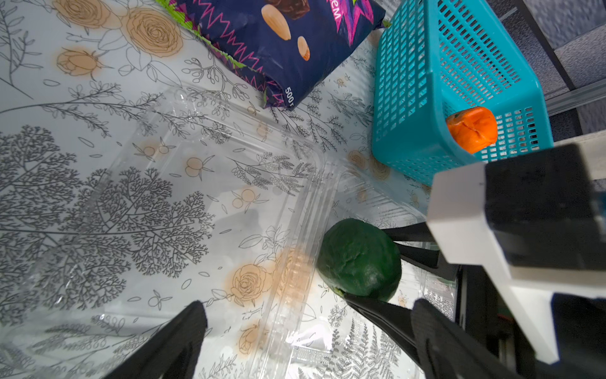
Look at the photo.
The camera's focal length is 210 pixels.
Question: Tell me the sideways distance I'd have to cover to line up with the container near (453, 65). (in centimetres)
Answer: 24.9 cm to the right

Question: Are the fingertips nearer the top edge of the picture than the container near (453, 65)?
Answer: no

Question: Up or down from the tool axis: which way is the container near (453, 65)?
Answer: up

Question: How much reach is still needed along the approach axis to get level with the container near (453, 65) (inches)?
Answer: roughly 13.6 in

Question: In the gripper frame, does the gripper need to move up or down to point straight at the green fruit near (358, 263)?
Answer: down

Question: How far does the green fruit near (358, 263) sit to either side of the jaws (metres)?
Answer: 0.039 m to the right

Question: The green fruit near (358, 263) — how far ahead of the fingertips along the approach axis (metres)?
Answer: roughly 0.056 m

